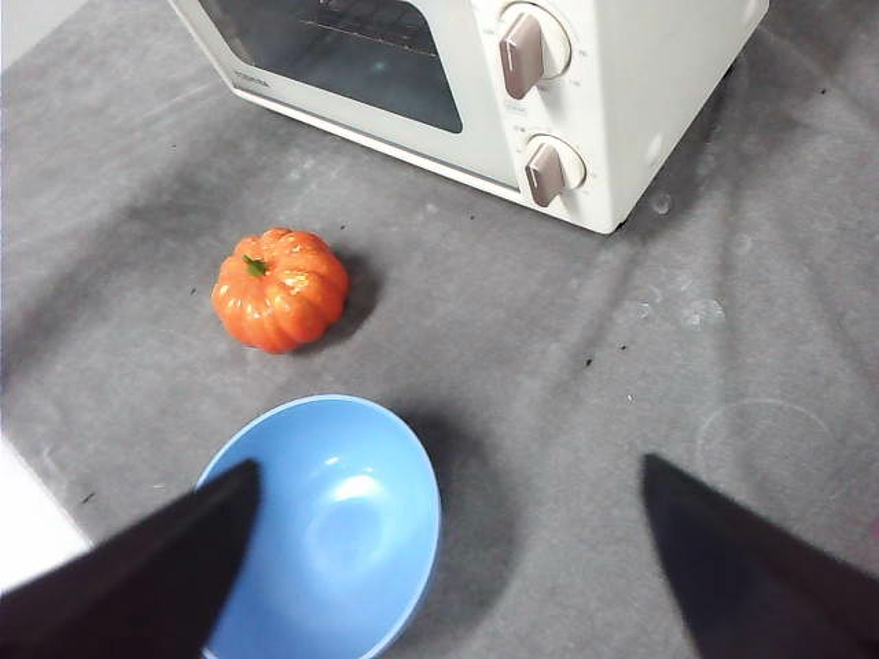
I'm curious how wide the pumpkin near [279, 294] is. Roughly is fine. Tell me briefly. Answer: Just about 3 inches.
